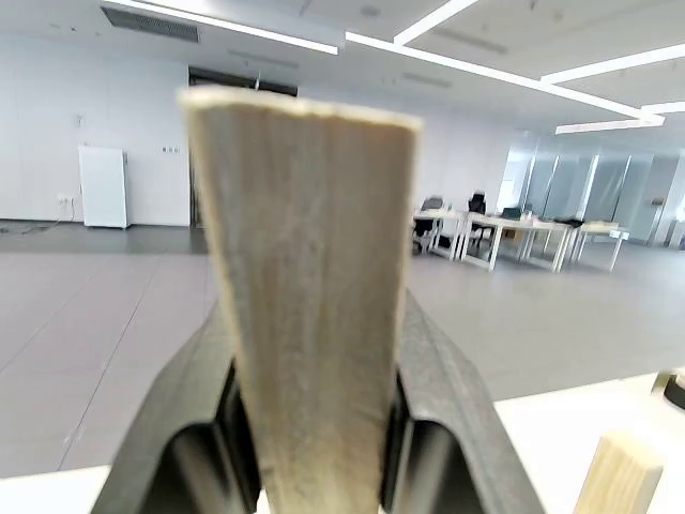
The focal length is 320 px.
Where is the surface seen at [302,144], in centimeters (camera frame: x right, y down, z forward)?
(-0.5, -1.8, 4.5)

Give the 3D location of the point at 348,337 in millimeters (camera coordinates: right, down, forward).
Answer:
(2, 12, 56)

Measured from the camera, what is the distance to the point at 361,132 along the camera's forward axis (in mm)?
45

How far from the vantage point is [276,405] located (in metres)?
0.059

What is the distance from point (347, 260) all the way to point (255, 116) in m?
0.024

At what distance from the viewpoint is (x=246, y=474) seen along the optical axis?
0.200 feet

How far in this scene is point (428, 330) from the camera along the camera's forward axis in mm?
65

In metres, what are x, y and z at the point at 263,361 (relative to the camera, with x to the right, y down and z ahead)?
(-0.013, 0.016, 0.056)

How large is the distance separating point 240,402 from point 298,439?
1.3 cm

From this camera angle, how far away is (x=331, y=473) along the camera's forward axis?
6.5 cm

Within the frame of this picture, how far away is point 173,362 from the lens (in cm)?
6.2

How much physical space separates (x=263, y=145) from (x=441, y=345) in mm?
47

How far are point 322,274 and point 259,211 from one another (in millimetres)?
14

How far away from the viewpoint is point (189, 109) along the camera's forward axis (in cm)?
4.3

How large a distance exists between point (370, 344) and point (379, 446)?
22 millimetres

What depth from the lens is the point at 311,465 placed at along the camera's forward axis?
0.064 metres

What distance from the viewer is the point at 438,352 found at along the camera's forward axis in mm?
61
